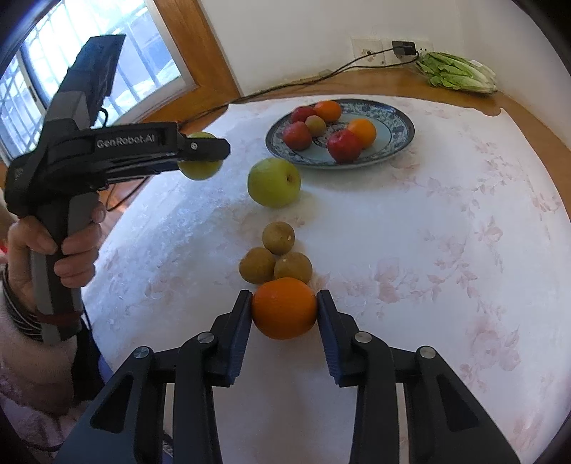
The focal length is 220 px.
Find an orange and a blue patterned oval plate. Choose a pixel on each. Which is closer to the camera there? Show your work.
Orange: at (284, 305), depth: about 10.4 cm
Blue patterned oval plate: at (395, 129), depth: about 21.1 cm
Comparison: 10.4 < 21.1
Answer: orange
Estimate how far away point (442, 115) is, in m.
0.223
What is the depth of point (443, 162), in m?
0.173
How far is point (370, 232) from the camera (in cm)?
15.6
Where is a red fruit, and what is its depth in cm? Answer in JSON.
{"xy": [343, 145], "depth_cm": 17.9}
